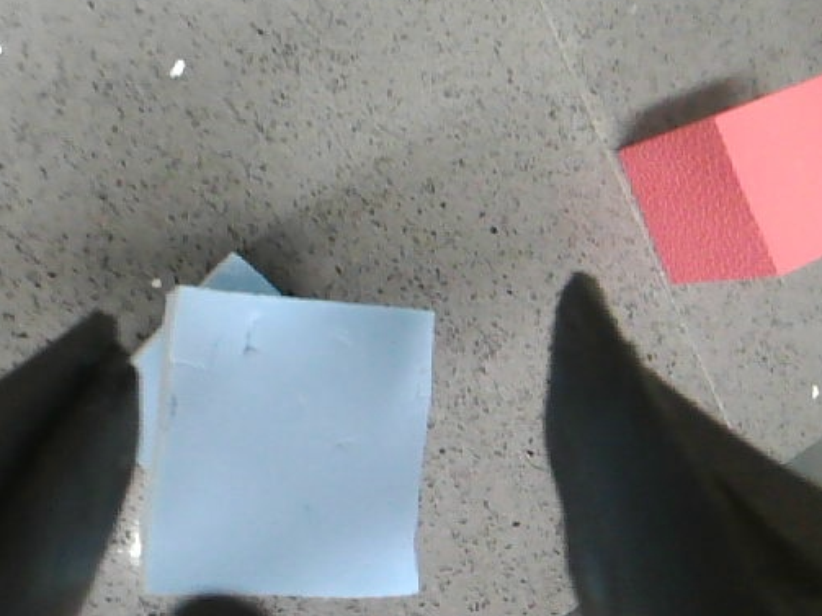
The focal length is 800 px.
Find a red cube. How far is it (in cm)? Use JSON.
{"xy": [765, 187], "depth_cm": 28.3}
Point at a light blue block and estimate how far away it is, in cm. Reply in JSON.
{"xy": [286, 469], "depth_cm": 17.1}
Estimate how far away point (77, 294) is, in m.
0.274
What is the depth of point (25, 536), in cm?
8.2
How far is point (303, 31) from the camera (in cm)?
31.1
